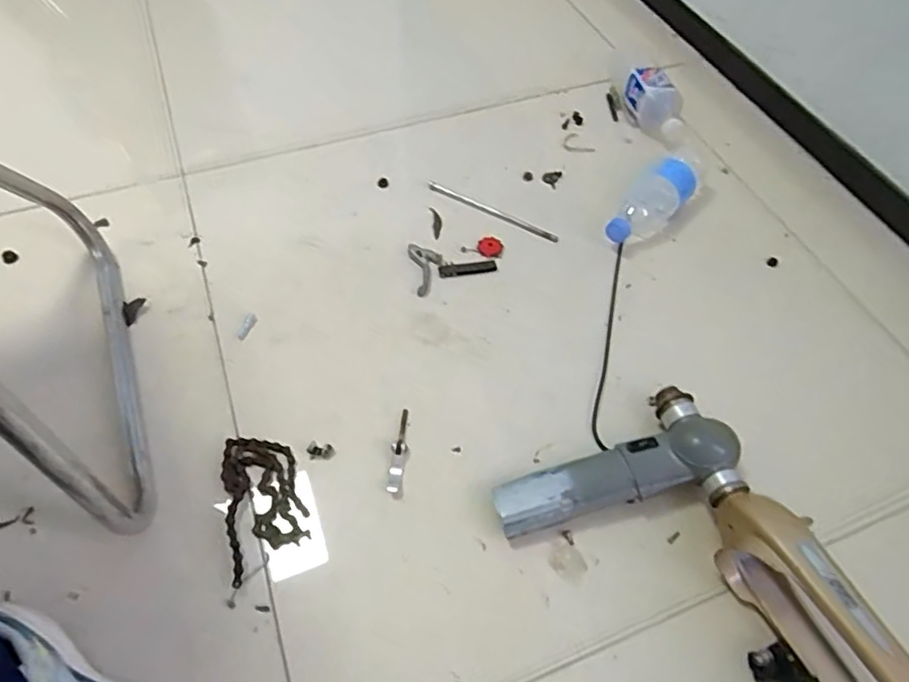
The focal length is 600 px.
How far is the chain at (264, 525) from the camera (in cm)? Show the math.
Endpoints: (227, 438), (241, 585)
Physical size ~ 15.2 cm
Size in the image = sqrt((241 - 227)**2 + (585 - 438)**2) = 148 px
Distance from the camera = focal length * physical size / size in the image = 600 * 15.2 / 148 = 61.6 cm
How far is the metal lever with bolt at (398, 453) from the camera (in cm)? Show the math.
Endpoints: (406, 408), (393, 497)
Physical size ~ 9.7 cm
Size in the image = sqrt((406 - 393)**2 + (497 - 408)**2) = 90 px
Distance from the camera = focal length * physical size / size in the image = 600 * 9.7 / 90 = 64.7 cm
